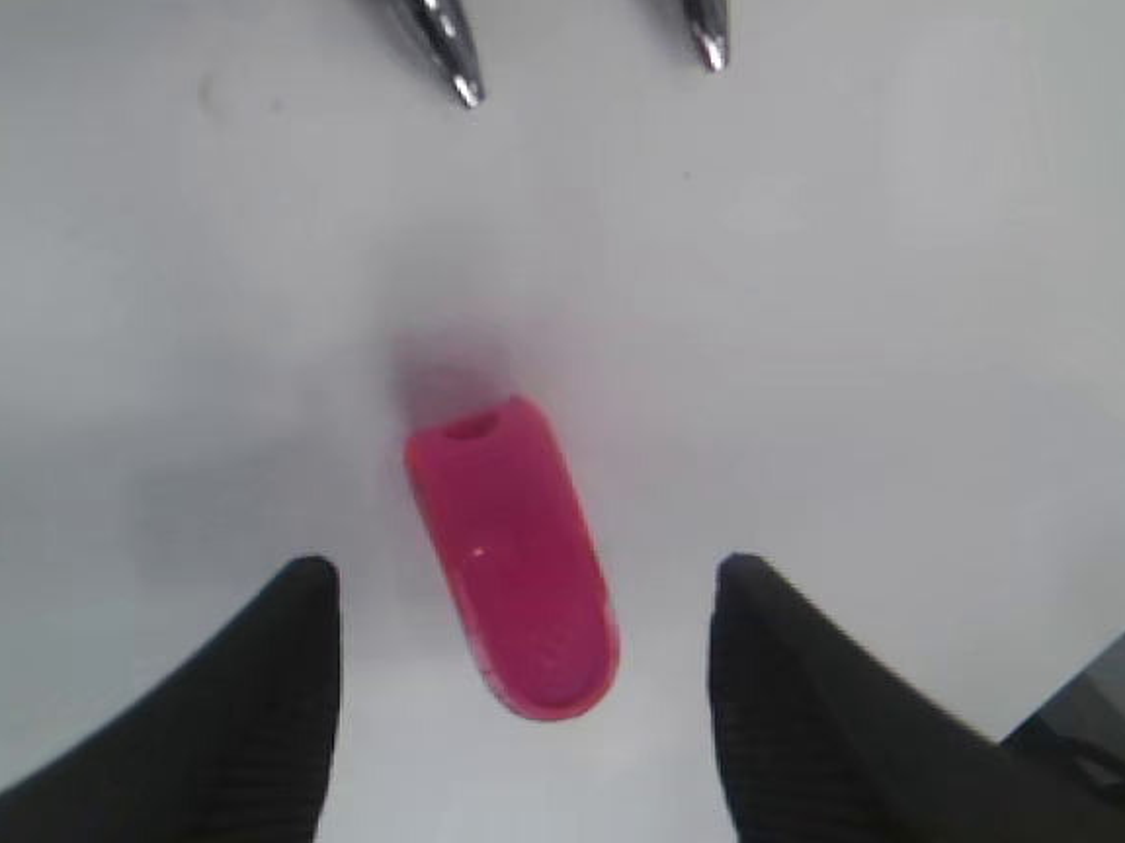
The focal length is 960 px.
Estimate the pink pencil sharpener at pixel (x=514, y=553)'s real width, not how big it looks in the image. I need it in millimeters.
~19 mm
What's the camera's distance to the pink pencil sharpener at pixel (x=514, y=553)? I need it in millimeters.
~116 mm
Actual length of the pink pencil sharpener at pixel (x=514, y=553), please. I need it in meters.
~0.042 m
